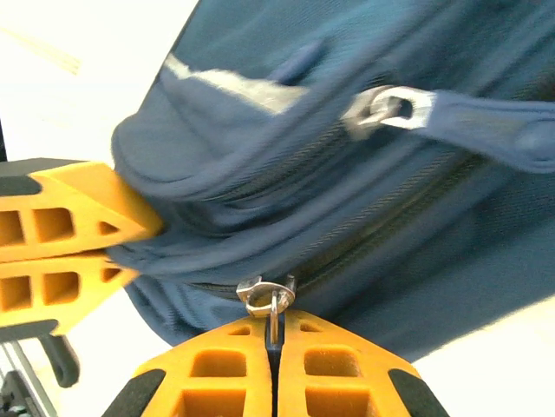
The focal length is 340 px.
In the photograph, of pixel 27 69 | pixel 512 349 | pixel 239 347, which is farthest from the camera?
pixel 27 69

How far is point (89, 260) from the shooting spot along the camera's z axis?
95mm

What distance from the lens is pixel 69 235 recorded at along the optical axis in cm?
9.4

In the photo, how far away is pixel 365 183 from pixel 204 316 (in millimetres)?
68

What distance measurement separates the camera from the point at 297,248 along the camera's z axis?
0.097 meters

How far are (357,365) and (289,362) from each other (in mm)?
13

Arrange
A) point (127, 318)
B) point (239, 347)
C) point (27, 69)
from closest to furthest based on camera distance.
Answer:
point (239, 347), point (127, 318), point (27, 69)

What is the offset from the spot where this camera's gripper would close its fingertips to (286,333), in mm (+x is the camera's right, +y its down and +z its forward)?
(1, -7, -15)

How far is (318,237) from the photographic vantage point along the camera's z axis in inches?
3.80

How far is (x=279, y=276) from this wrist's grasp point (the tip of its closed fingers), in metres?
0.016

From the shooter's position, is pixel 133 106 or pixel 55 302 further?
pixel 133 106

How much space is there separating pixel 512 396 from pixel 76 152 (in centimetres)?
60.9

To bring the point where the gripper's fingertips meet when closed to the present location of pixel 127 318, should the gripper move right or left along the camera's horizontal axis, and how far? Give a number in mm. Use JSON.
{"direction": "left", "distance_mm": 163}

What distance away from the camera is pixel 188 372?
0.063m

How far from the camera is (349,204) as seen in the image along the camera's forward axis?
0.316ft

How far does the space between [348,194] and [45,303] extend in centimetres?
8.9

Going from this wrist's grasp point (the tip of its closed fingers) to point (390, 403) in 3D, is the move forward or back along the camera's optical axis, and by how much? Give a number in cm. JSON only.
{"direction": "back", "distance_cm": 3.9}

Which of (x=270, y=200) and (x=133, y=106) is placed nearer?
(x=270, y=200)

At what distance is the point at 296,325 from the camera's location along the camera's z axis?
8.3 centimetres

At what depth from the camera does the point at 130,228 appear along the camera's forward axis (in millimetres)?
101

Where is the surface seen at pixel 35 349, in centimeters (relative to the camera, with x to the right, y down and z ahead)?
(-34.1, 19.8, 46.8)

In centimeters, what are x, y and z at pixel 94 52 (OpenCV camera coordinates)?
(-32.8, -27.4, 59.4)

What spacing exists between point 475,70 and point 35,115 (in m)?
0.747

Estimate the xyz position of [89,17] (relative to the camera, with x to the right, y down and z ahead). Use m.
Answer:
(-0.367, -0.367, 0.649)

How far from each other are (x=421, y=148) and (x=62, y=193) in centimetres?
9.8

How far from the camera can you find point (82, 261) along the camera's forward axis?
0.309ft

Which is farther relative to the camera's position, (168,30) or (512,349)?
(168,30)
